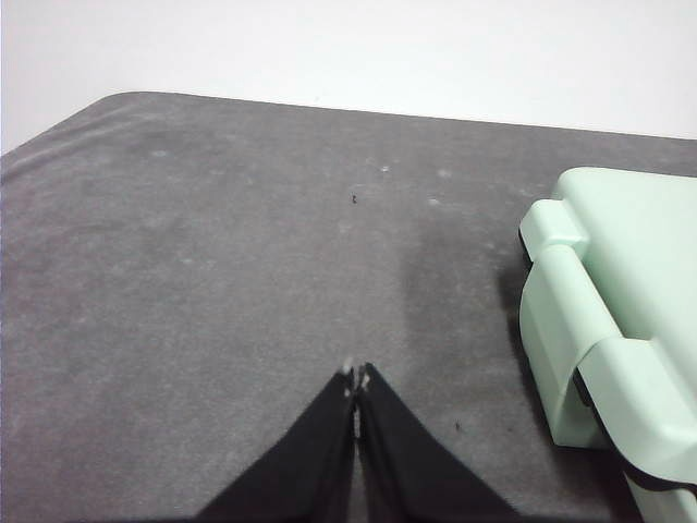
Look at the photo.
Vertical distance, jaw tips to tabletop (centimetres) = 11.6
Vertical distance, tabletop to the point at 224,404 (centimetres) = 0.0
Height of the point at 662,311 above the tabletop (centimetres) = 8.4
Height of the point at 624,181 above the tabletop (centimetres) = 8.6
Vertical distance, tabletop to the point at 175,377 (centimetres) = 0.0
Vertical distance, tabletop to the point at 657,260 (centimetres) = 8.6
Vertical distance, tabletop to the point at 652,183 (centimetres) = 8.7
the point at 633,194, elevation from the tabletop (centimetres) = 8.7
